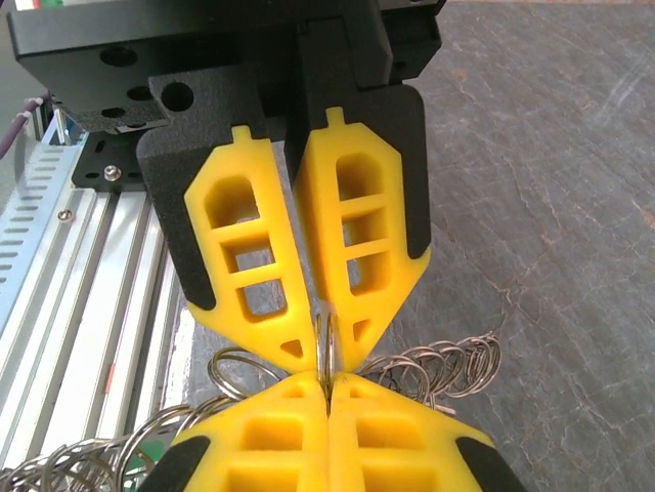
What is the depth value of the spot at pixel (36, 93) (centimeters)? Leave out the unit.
40.8

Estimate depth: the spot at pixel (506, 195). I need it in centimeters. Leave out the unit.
35.4

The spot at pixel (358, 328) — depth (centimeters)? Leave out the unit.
10.1

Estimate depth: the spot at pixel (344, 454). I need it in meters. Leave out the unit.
0.059

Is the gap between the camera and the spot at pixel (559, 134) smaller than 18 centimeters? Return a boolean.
false

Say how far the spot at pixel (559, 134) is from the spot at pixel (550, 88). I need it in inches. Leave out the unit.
3.1

